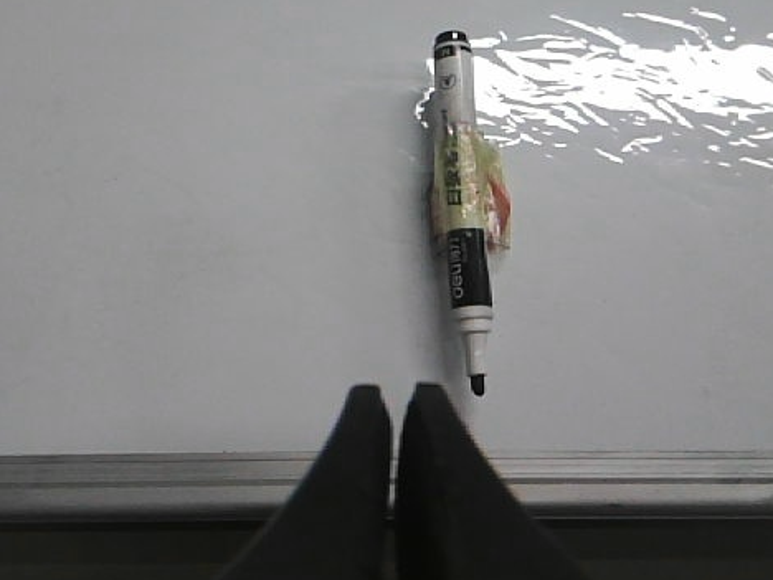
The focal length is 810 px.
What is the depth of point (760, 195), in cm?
32.3
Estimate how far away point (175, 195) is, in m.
0.314
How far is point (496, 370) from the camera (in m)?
0.295
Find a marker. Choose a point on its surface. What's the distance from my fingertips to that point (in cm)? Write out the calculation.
Where the fingertips would meet: at (393, 443), depth ≈ 11.6 cm
Marker: at (463, 212), depth ≈ 28.8 cm
Forward = object depth − fingertip depth = 28.8 − 11.6 = 17.2 cm
Right of the fingertips ≈ 2.4 cm
Down from the fingertips ≈ -3.3 cm
Straight-line distance = √(forward² + right² + down²) = √(17.2² + 2.4² + (-3.3)²) = 17.7 cm
